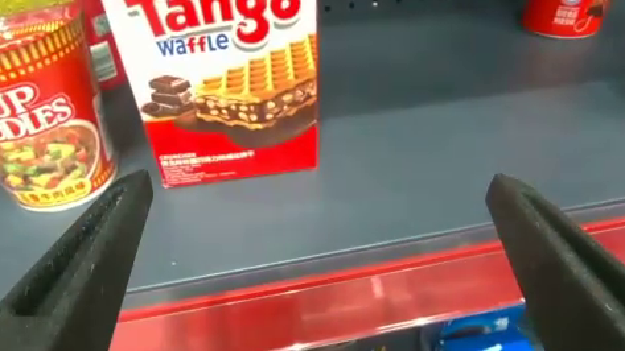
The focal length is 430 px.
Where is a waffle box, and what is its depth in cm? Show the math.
Location: (213, 25)
Edges: (130, 77), (316, 72)
Size in pixels = sqrt((316 - 130)**2 + (77 - 72)**2) = 186 px
Actual size ~ 9.6 cm
Distance = focal length * actual size / size in pixels = 430 * 9.6 / 186 = 22.2 cm
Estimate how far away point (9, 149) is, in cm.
22.3
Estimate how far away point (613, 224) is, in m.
0.238
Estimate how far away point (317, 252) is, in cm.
23.0
